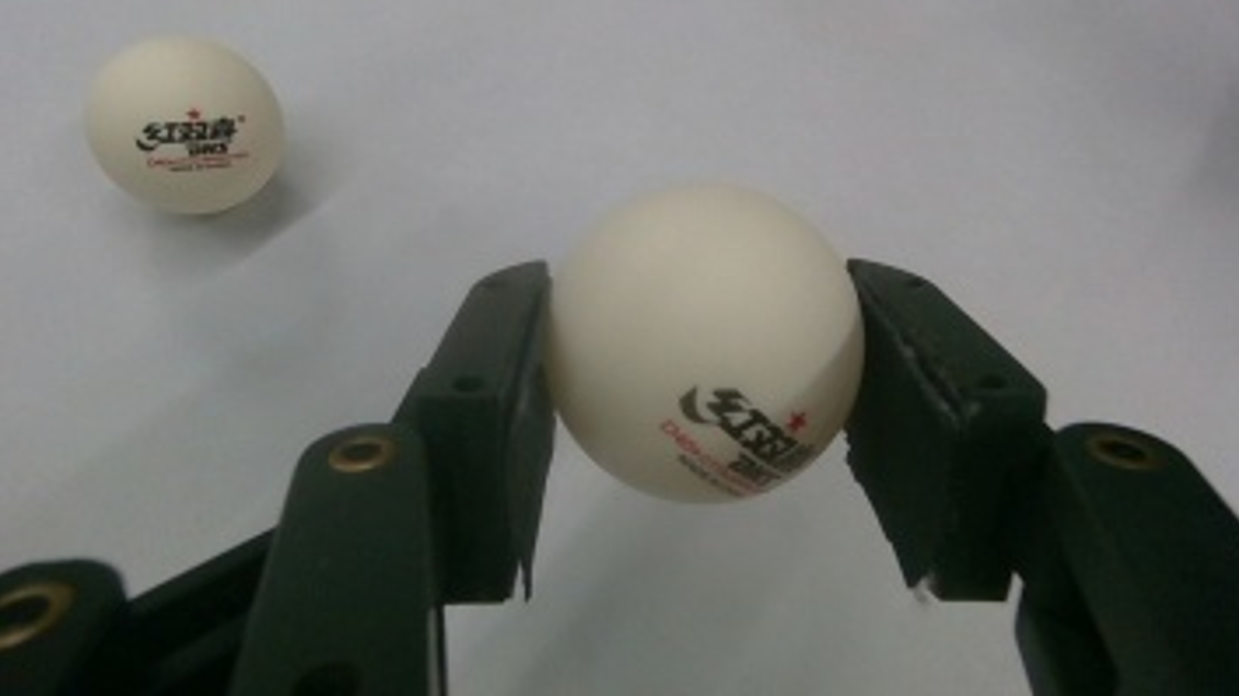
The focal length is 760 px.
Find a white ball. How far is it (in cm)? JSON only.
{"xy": [701, 320], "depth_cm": 6.8}
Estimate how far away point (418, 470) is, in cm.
6.6
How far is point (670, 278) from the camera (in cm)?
6.9
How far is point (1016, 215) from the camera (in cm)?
23.6
